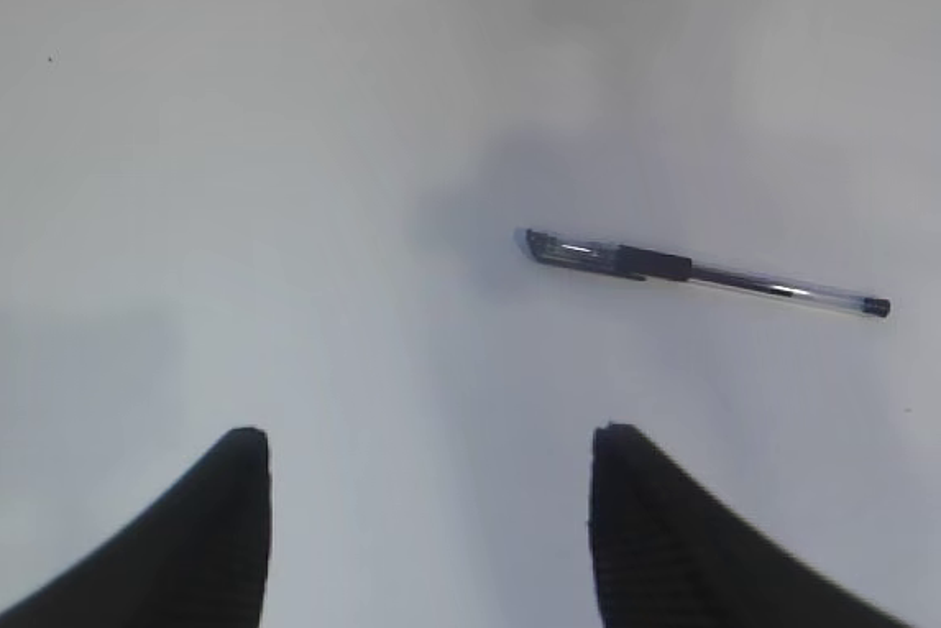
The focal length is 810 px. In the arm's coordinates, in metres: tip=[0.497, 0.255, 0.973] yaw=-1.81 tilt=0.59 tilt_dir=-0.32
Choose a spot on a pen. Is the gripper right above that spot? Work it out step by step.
Pen: at (633, 263)
Where the gripper would land: (395, 464)
Offset right in the picture ≈ 0.096 m
Offset up in the picture ≈ 0.080 m
Picture right, in the arm's axes = (cos(yaw), sin(yaw)) = (cos(-1.81), sin(-1.81)) = (-0.237, -0.972)
Picture up, in the arm's axes = (-sin(yaw), cos(yaw)) = (0.972, -0.237)
Move = offset right × picture right + offset up × picture up = 0.096 × (-0.237, -0.972) + 0.080 × (0.972, -0.237) = (0.055, -0.112) m
New position = tip + move = (0.497, 0.255) + (0.055, -0.112) = (0.552, 0.143) m
Length of the move = √(0.055² + (-0.112)²) = 0.125 m
Lined up (within 0.02 m)? 0.125 ≥ 0.02, so no
